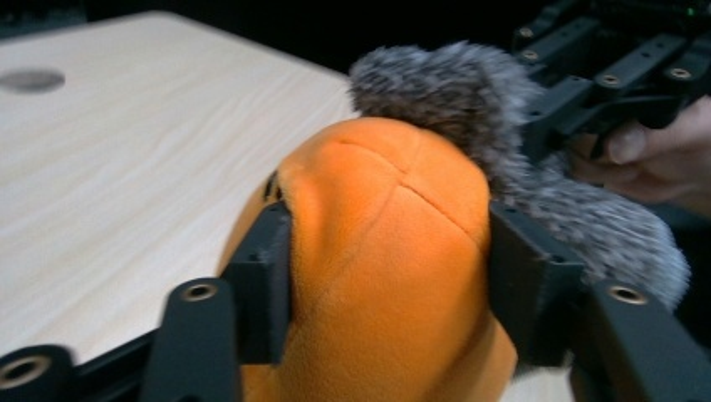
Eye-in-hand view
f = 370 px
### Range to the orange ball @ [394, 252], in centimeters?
The estimated depth of the orange ball @ [394, 252] from the camera is 8.3 cm.

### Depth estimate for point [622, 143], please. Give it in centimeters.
The z-distance from the camera to point [622, 143] is 15.4 cm.

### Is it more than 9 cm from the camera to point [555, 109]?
Yep

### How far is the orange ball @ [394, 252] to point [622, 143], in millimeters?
Measured in 3D, the distance from the orange ball @ [394, 252] to point [622, 143] is 132 mm.

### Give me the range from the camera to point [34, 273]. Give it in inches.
From the viewpoint of this photo, point [34, 273] is 7.9 in away.

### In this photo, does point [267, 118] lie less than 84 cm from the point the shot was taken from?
Yep

